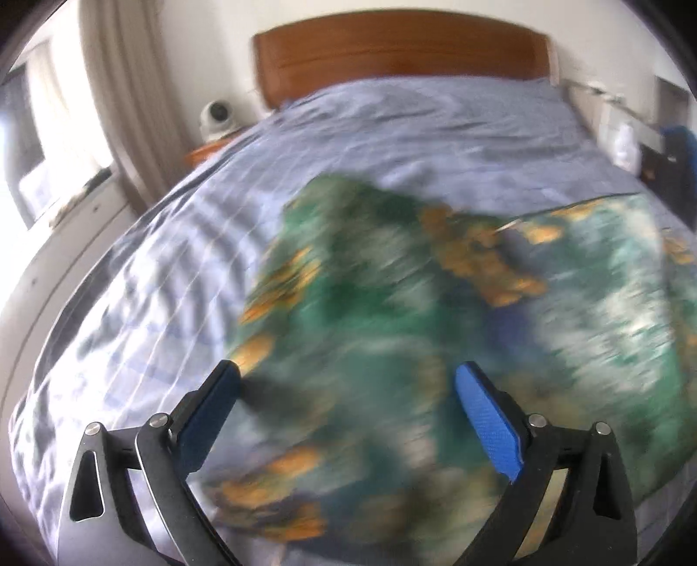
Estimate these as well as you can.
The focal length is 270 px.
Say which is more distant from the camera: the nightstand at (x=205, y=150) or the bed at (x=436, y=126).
the nightstand
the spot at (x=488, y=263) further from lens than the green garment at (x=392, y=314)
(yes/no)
yes
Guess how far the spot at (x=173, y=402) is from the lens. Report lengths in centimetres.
18.4 centimetres
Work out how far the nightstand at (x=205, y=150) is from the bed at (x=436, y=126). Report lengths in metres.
1.350 metres
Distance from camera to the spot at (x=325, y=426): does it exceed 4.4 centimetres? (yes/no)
yes
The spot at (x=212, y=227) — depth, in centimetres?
36.8 centimetres
